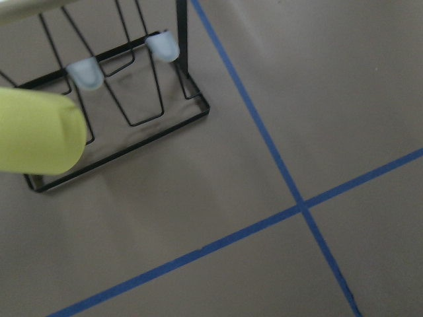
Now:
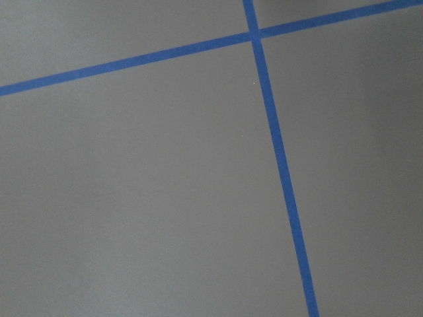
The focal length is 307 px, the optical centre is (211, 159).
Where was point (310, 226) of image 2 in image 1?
out of view
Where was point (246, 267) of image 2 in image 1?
out of view
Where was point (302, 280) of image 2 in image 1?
out of view
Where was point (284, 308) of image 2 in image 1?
out of view
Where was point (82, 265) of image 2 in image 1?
out of view
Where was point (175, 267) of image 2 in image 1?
out of view
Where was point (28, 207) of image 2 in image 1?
out of view
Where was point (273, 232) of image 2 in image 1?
out of view
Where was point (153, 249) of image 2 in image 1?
out of view
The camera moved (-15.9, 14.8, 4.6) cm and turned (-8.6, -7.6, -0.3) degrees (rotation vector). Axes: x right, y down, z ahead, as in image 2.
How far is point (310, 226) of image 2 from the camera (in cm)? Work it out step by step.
Match in image 1: out of view, so can't triangulate
Estimated depth ~ 31.2 cm
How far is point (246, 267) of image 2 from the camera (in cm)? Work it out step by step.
Match in image 1: out of view, so can't triangulate
Estimated depth ~ 31.7 cm
